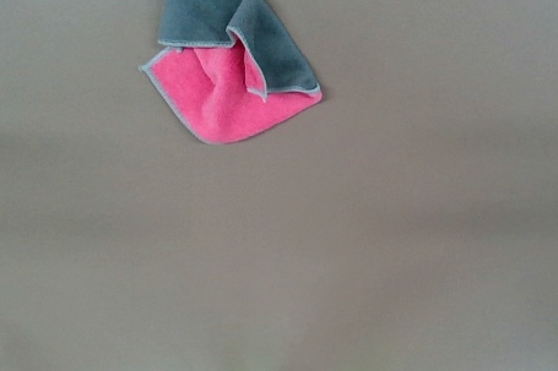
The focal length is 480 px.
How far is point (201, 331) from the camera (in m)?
0.683
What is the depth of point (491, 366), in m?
0.701
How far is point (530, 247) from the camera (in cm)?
61.7
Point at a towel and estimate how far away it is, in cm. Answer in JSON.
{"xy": [231, 74], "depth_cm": 51.0}
